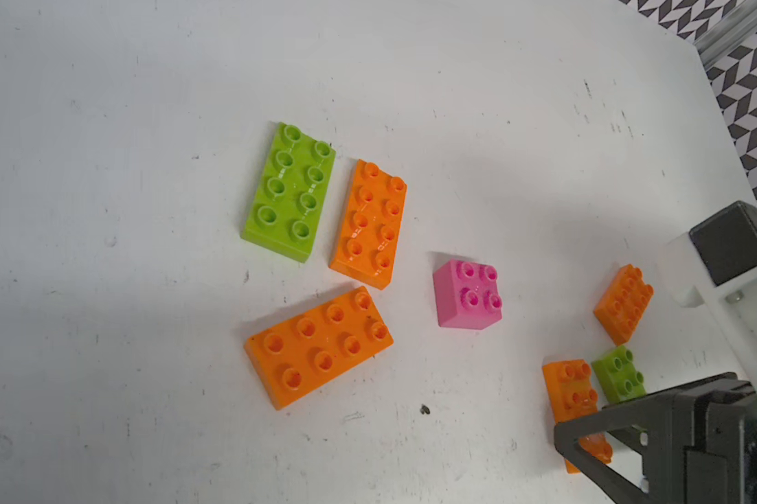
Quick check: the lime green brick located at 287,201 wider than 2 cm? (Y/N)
Y

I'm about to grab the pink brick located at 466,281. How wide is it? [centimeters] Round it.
That'd be about 4 cm.

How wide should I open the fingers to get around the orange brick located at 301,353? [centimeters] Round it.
It's about 3 cm across.

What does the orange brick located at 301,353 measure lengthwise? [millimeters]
Estimated 64 mm.

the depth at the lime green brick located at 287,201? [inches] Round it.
9 in.

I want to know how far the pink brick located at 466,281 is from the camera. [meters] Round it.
The camera is 0.26 m from the pink brick located at 466,281.

